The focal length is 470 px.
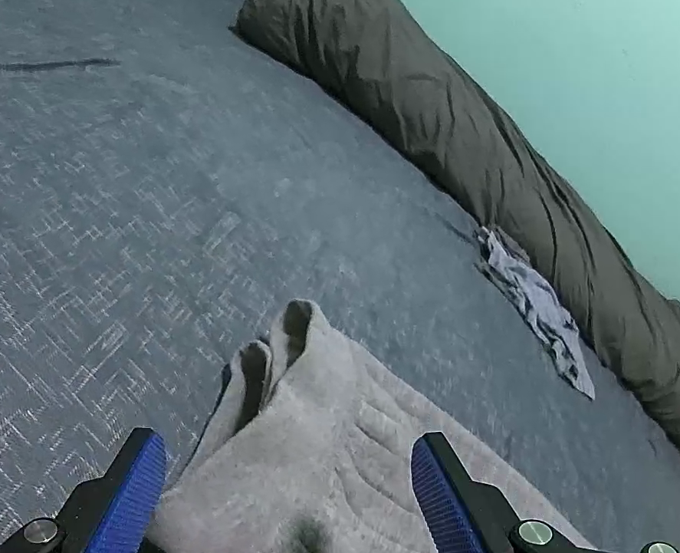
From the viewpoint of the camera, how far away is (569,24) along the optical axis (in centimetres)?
92.4

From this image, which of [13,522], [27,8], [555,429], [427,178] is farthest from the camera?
[427,178]

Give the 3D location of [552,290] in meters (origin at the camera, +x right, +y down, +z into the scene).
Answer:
(0.397, 0.019, 0.827)

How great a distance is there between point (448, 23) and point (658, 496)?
42.44 inches

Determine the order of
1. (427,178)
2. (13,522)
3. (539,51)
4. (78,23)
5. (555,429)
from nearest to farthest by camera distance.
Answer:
(13,522)
(78,23)
(555,429)
(427,178)
(539,51)

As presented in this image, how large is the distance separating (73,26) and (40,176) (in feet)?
0.98

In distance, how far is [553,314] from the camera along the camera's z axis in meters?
0.77

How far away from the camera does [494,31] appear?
97.0 centimetres

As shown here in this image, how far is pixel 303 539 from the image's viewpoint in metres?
0.16

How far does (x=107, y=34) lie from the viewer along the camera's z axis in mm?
453

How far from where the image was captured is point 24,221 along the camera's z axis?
0.21 metres

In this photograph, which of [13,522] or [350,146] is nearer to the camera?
[13,522]

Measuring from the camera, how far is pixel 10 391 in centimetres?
15.2

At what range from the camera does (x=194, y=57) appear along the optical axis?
0.57 meters

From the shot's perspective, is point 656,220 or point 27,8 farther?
point 656,220

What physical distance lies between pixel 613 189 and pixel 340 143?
0.78 m

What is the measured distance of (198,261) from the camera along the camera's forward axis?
295 millimetres

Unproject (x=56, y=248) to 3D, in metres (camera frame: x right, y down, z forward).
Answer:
(-0.148, -0.017, 0.218)

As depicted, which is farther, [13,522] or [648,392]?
[648,392]

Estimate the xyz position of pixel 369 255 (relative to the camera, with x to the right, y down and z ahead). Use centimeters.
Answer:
(3.0, -2.2, 48.0)

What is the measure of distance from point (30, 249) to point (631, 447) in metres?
0.92

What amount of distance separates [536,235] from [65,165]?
31.44 inches

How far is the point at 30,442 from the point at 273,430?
0.326 ft
